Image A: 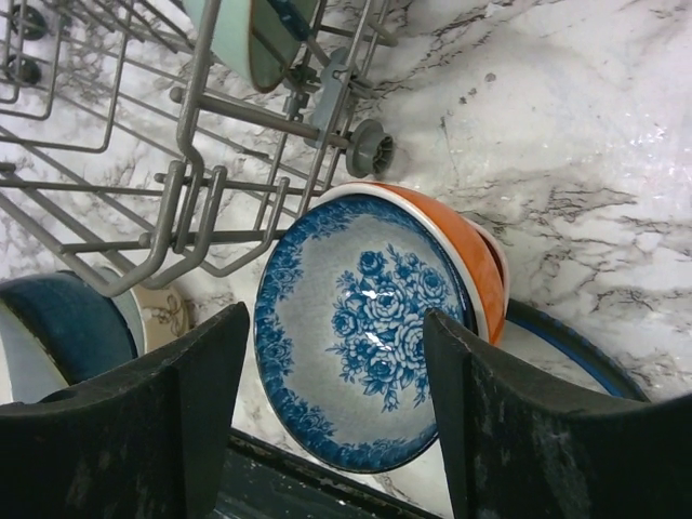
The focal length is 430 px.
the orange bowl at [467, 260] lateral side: right
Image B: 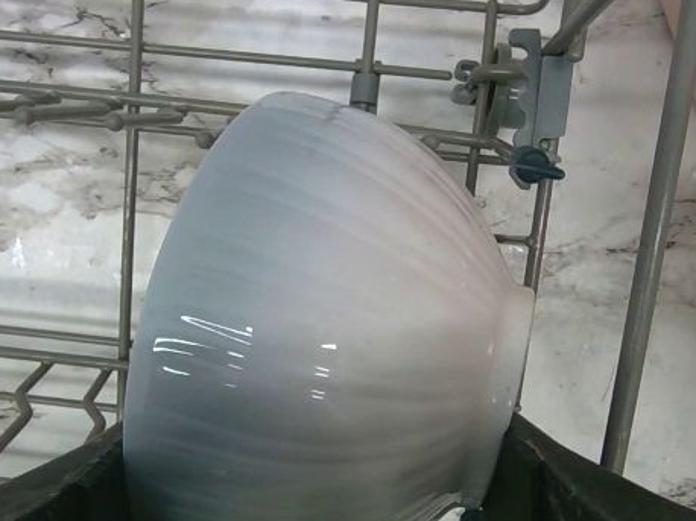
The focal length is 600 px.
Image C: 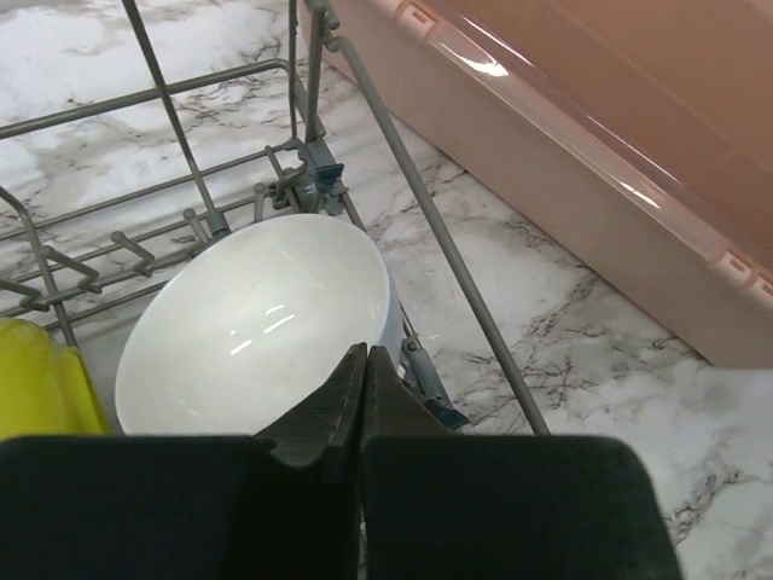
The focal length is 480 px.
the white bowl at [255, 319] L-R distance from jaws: left 50 mm
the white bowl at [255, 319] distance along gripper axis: 40 mm
